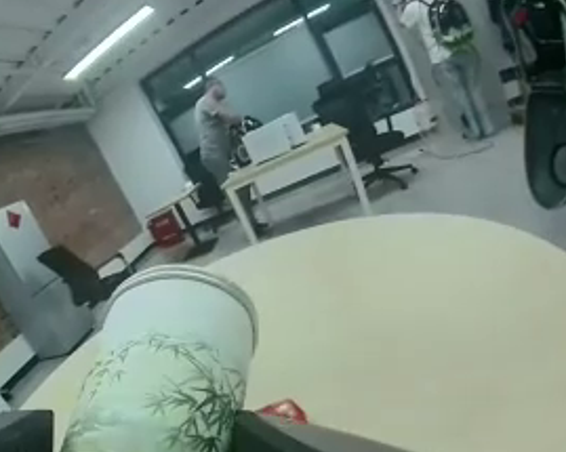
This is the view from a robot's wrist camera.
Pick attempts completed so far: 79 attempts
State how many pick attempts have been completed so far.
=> 79 attempts
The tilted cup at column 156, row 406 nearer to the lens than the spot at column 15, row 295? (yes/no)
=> Yes.
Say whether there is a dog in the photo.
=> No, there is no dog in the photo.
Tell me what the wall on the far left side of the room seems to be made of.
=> It seems to be made of brick.
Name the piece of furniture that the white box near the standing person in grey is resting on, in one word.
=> Table
